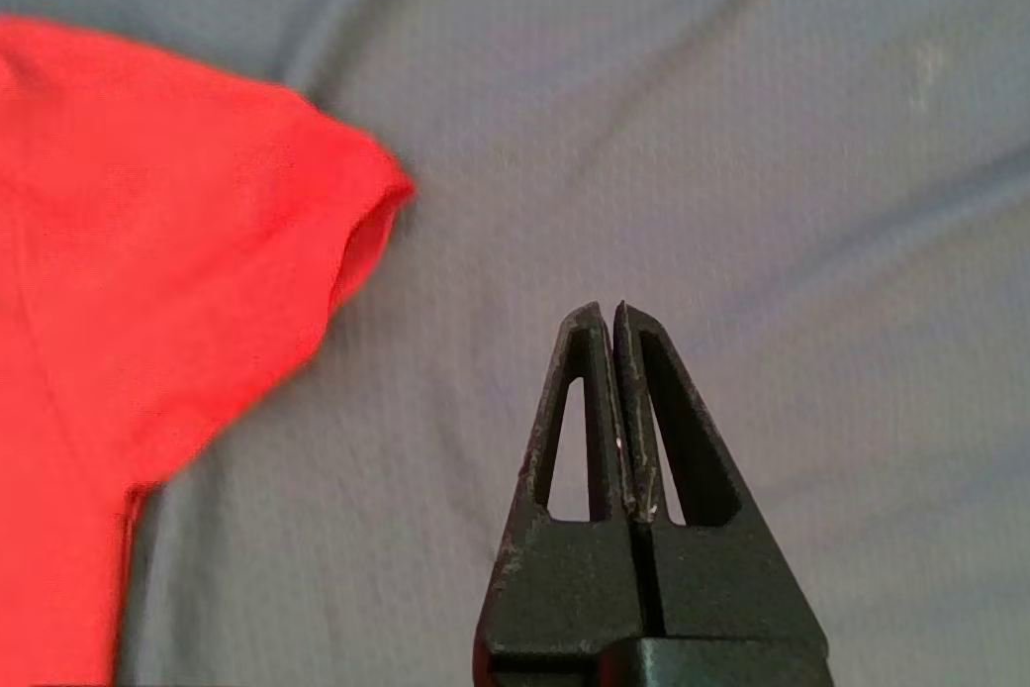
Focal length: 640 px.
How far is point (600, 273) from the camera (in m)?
0.258
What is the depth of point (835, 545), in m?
0.260
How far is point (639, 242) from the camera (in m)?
0.261
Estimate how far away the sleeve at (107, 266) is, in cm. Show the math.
True size ≈ 12.8 cm
Edge pixels: (46, 371), (220, 73)
Size in the image = sqrt((220 - 46)^2 + (371 - 73)^2) = 345 px
Depth = focal length * true size / size in the image = 640 * 12.8 / 345 = 23.7 cm
